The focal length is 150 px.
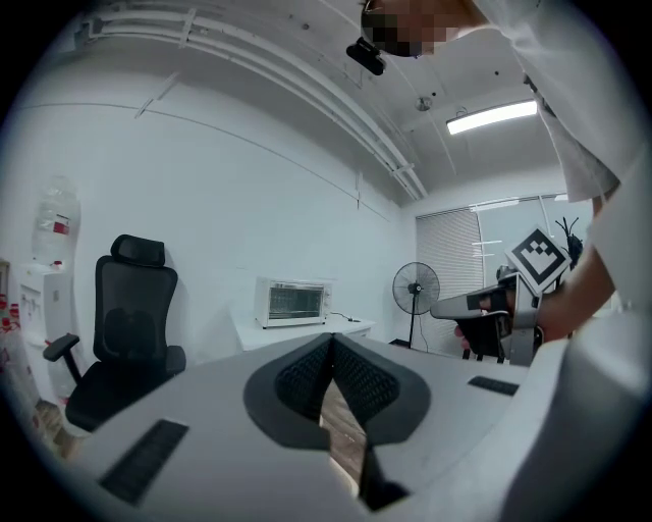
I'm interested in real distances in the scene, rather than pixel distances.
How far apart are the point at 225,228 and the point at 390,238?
2.32m

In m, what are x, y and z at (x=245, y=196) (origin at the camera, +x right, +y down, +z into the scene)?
(-0.635, -0.473, 1.050)

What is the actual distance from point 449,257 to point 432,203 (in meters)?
1.03

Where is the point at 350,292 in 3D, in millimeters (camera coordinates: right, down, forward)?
(266, 396, 1743)

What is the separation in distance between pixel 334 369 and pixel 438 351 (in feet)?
9.36

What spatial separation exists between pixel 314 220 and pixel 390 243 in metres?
1.53

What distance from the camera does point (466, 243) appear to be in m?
1.94

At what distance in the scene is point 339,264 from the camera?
1.66m

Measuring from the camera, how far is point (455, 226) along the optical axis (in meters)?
2.08

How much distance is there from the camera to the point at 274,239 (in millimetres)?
1199

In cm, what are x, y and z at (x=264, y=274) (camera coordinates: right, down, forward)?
(-48.9, 13.0, 112.9)

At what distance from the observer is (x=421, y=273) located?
2136mm

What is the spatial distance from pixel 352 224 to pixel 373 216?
0.52 metres

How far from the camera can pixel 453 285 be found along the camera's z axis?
2008 millimetres

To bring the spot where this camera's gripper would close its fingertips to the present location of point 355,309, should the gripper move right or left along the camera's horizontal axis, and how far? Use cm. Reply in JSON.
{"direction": "right", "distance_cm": 31.6}

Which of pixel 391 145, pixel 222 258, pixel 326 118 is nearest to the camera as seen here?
pixel 222 258

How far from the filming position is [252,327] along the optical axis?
702 mm

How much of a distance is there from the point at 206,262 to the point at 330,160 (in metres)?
1.70

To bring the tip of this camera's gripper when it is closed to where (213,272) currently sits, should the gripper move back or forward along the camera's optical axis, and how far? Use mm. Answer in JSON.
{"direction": "forward", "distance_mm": 783}

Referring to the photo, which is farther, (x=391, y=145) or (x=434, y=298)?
(x=434, y=298)

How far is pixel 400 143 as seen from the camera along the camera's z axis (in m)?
2.18

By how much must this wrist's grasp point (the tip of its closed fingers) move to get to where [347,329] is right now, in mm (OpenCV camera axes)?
(112, 379, 760)

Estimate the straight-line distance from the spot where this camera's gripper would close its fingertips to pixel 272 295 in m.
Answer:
0.69

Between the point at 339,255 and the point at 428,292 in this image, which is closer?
the point at 339,255

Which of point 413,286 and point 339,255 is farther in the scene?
point 413,286

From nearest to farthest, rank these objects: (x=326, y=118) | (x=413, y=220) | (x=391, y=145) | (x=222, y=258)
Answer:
(x=222, y=258)
(x=391, y=145)
(x=326, y=118)
(x=413, y=220)

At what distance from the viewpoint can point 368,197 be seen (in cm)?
214.7
